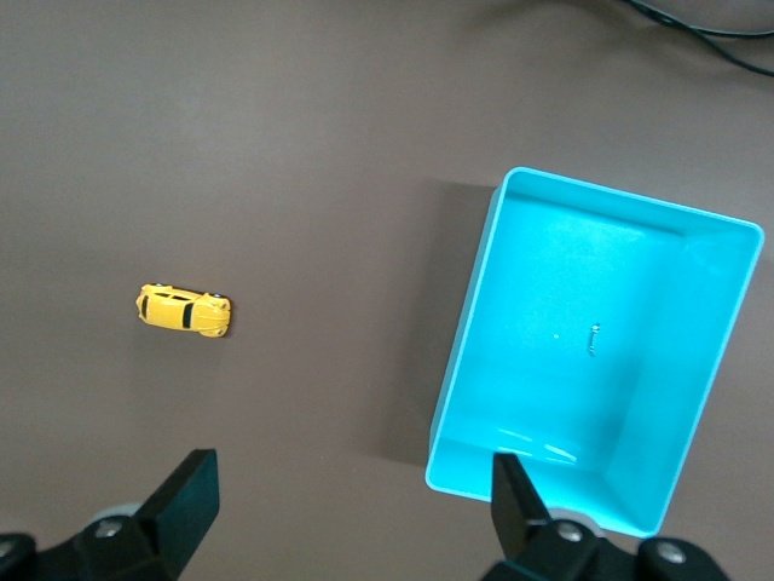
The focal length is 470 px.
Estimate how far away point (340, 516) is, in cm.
58.1
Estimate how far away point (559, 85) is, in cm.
50.3
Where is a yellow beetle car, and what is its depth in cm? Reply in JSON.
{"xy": [171, 308], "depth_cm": 51.2}
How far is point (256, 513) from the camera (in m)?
0.584
